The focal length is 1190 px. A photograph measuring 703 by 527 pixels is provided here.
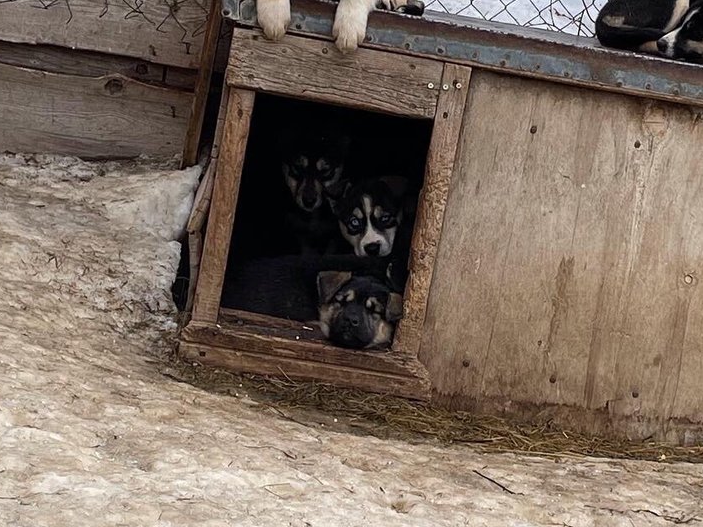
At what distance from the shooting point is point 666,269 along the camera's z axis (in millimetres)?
4420

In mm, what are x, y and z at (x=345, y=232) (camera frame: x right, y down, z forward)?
(-28, -152, 5857)

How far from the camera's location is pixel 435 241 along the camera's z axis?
14.6 ft

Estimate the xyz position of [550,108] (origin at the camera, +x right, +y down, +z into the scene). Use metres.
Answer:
(0.74, -0.58, 4.38)

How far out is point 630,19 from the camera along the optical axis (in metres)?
5.18

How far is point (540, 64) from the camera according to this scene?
429 centimetres

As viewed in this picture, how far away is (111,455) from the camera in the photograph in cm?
334

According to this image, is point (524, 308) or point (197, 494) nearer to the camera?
point (197, 494)

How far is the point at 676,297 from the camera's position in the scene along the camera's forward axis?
14.5 feet

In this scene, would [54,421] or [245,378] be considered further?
[245,378]

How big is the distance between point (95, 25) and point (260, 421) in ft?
9.22

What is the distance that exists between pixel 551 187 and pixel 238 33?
1.28 m

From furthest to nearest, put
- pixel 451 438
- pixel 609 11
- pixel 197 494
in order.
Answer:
pixel 609 11
pixel 451 438
pixel 197 494

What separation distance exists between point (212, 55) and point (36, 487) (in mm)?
3078

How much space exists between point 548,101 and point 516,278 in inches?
26.5

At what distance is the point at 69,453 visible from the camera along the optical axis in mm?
3270

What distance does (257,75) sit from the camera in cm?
436

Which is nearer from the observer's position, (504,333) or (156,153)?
(504,333)

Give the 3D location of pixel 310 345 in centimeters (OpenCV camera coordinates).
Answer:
(-15, 31, 457)

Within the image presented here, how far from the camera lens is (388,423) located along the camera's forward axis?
4334mm

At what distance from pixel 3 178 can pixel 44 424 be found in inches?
105

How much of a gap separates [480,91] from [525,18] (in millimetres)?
2021

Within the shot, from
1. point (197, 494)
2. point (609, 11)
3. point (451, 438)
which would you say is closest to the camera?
point (197, 494)
